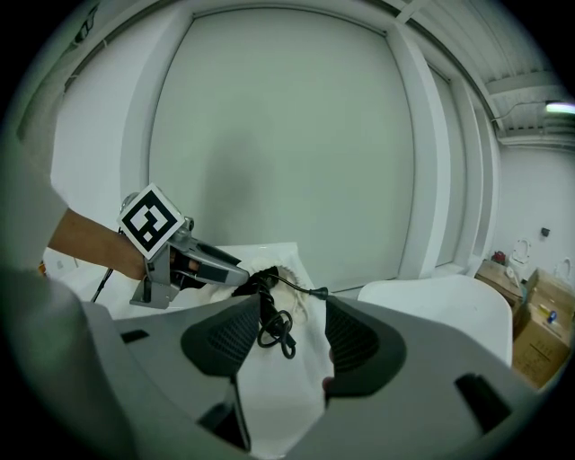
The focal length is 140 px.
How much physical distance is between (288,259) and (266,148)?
479 millimetres

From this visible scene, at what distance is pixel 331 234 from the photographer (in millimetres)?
680

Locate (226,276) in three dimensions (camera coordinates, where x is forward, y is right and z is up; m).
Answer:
(0.186, -0.093, -0.069)

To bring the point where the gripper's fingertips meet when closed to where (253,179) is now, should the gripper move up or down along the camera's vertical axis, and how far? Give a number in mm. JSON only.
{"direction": "up", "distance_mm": 277}

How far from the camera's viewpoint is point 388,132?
58.3cm

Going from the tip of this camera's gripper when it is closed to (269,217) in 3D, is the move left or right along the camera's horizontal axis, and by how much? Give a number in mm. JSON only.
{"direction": "left", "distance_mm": 86}

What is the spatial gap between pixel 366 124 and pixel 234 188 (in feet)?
2.50

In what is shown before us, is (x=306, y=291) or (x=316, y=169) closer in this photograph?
(x=306, y=291)

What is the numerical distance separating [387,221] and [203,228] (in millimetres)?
1016

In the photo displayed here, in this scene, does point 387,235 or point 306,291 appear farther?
point 387,235

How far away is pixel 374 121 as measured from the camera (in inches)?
22.08

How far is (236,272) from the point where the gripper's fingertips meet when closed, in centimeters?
11.5

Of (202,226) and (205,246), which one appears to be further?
(202,226)

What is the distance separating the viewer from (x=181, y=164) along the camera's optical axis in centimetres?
50.6

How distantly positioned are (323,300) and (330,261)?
19.00 inches

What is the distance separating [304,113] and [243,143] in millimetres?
319

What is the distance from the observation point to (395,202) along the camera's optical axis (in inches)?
27.27

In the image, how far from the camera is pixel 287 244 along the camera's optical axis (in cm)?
51.5

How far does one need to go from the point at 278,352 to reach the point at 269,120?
772mm

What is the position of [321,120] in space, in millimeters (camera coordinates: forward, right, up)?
(537, 153, 522)

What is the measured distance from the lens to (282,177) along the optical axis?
58.2 cm

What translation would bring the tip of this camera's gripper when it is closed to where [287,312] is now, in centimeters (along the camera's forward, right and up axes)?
(11.2, 0.3, -9.3)

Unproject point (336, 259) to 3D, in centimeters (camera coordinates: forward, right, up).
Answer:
(72.1, 26.2, -16.3)

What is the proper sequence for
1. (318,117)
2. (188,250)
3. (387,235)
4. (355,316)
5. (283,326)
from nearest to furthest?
(355,316)
(188,250)
(283,326)
(318,117)
(387,235)

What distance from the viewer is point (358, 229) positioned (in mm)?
697

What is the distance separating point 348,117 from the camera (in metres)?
0.54

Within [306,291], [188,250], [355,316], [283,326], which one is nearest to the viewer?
[355,316]
